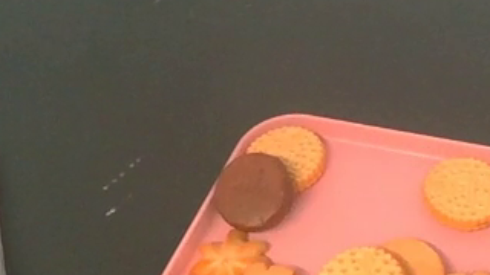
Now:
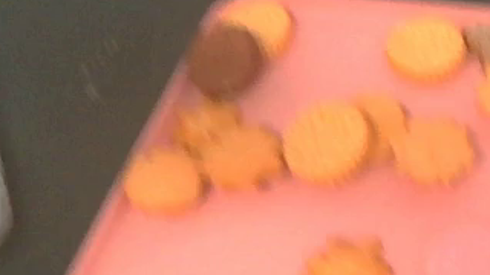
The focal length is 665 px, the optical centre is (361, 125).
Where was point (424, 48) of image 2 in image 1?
[463, 189]
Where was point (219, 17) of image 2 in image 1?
[250, 140]
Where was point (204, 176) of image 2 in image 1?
out of view
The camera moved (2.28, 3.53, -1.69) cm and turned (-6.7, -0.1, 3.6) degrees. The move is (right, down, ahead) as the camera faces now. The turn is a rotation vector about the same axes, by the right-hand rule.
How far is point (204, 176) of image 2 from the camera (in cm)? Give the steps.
Same point in image 1: out of view, so can't triangulate
Depth by eye ≈ 34.6 cm
